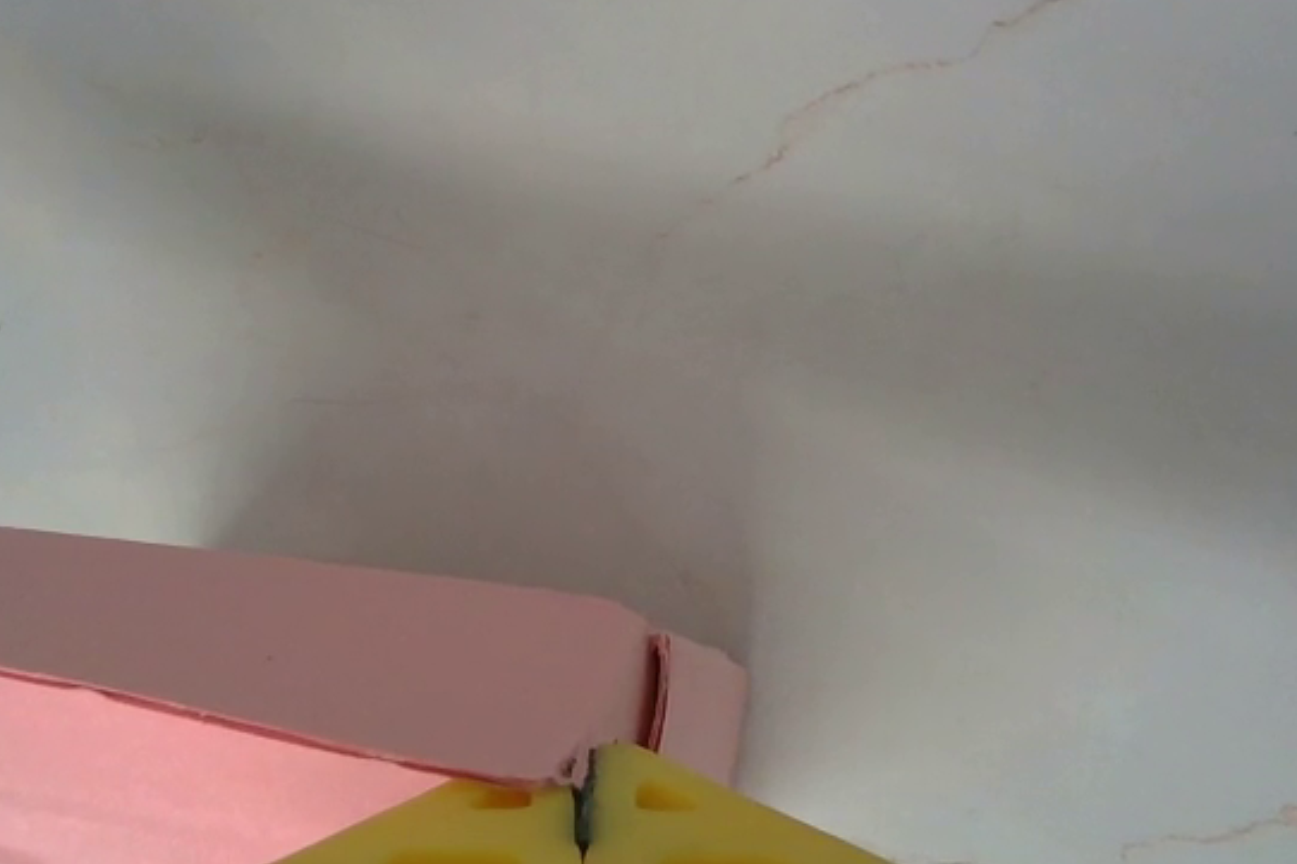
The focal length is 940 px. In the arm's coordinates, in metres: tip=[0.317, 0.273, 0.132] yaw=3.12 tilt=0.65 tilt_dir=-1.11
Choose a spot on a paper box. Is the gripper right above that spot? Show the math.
Paper box: at (125, 719)
Going straight down, the gripper lands at: (766, 668)
Offset right in the image: about -0.051 m
Offset up in the image: about 0.006 m (as if seen from straight overhead; perspective puts the point's pixel below the landing spot)
Image right, in the arm's axes = (cos(yaw), sin(yaw)) = (cos(3.12), sin(3.12)) = (-1.000, 0.022)
Image up, in the arm's axes = (-sin(yaw), cos(yaw)) = (-0.022, -1.000)
Move = offset right * image right + offset up * image up = -0.051 * (-1.000, 0.022) + 0.006 * (-0.022, -1.000) = (0.051, -0.007) m
New position = tip + move = (0.317, 0.273) + (0.051, -0.007) = (0.368, 0.266) m
Length of the move = sqrt(0.051^2 + (-0.007)^2) = 0.051 m
Lined up (within 0.02 m)? 0.051 >= 0.02, so no
